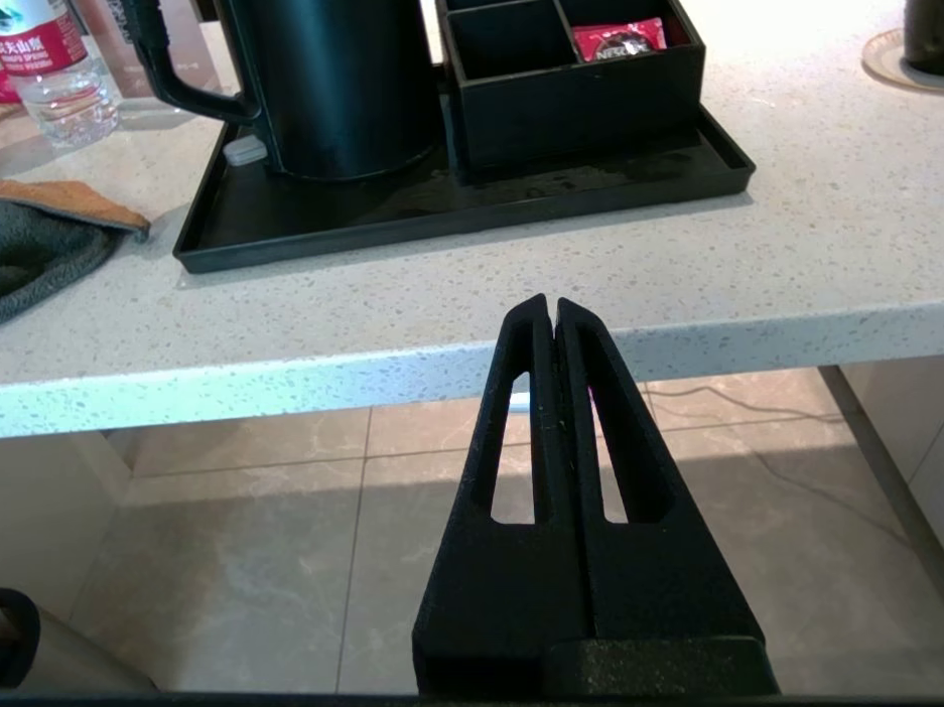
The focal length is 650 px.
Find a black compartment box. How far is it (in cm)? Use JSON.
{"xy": [550, 103], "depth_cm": 43.5}
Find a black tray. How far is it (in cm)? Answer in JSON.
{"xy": [264, 217], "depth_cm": 43.5}
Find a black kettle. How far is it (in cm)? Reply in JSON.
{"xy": [335, 101], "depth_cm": 42.3}
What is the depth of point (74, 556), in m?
1.206
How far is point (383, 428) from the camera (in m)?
1.433
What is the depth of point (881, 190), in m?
0.403
